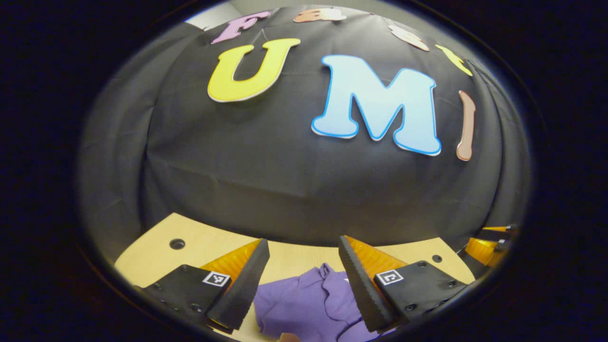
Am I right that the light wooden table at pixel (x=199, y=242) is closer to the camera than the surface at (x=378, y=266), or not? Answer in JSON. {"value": false}
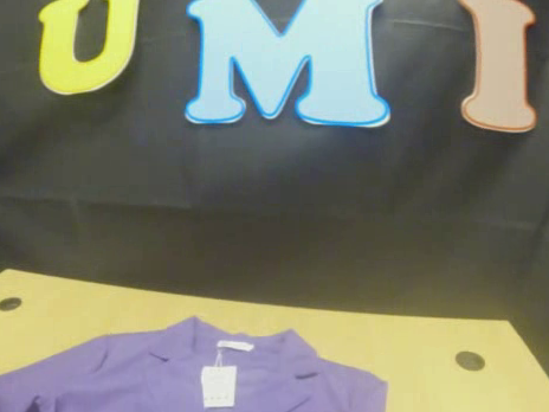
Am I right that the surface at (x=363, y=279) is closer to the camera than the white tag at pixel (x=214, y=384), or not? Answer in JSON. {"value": false}
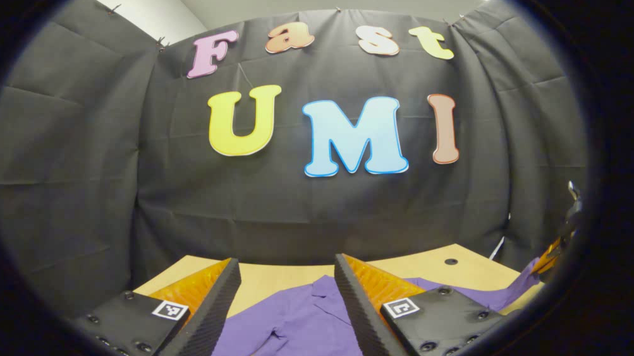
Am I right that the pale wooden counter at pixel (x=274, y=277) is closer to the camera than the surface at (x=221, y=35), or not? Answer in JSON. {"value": true}
